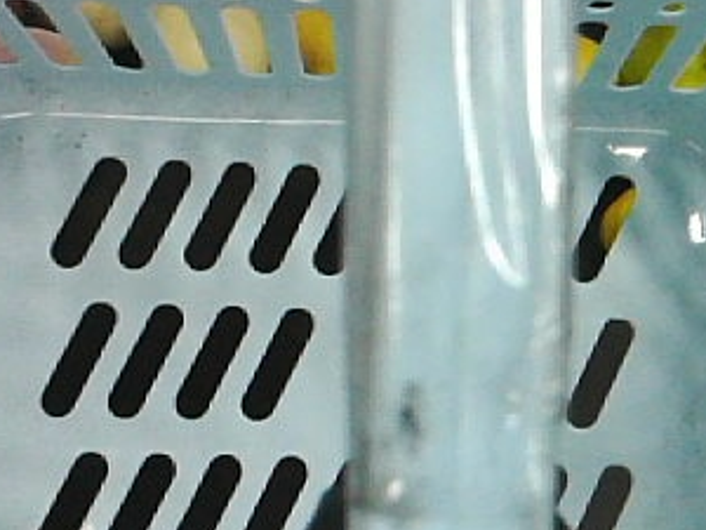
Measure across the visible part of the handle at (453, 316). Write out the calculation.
True span ≈ 1.5 cm
Edges: (348, 316), (560, 318)
Apparent span = sqrt((560 - 348)^2 + (318 - 316)^2) = 212 px
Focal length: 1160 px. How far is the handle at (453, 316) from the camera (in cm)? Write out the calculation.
Depth = focal length * true span / apparent span = 1160 * 1.5 / 212 = 8.2 cm
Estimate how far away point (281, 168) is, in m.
0.33
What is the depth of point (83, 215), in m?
0.33
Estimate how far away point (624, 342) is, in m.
0.33
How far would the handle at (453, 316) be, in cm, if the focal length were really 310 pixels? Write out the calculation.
Depth = focal length * true span / apparent span = 310 * 1.5 / 212 = 2.2 cm
